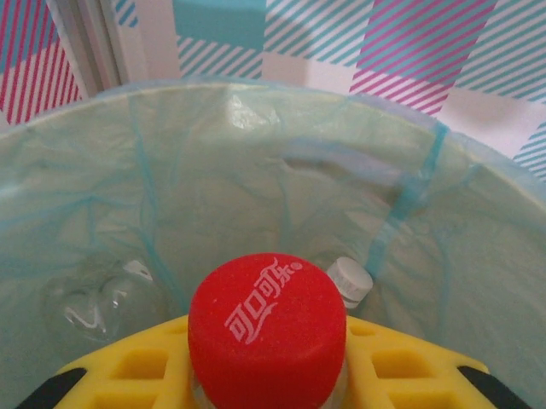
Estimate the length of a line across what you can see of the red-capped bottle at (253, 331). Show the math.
Actual size ≈ 2.8 cm
Edges: (188, 331), (345, 331)
Apparent size = 345 - 188 = 157 px
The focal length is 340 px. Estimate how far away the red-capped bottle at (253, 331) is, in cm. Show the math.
Distance from the camera = focal length × actual size / apparent size = 340 × 2.8 / 157 = 6.1 cm
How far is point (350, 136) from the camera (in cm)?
18.3
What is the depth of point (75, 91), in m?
0.340
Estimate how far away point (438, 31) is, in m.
0.268
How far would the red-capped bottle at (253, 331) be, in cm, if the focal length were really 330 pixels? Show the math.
Distance from the camera = focal length × actual size / apparent size = 330 × 2.8 / 157 = 5.9 cm
